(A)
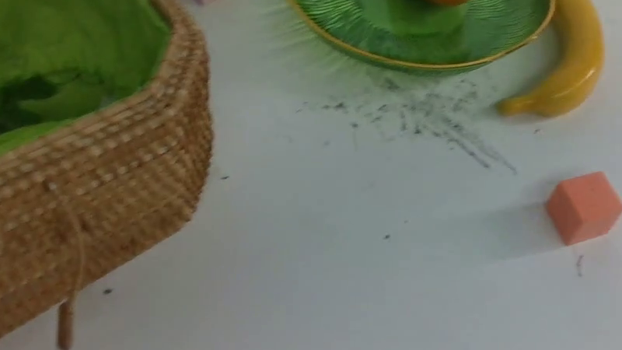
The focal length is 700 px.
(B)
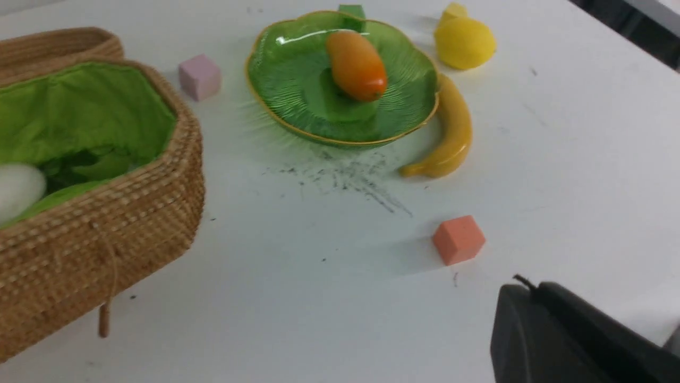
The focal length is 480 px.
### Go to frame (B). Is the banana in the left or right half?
right

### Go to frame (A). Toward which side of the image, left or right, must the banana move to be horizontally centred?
left

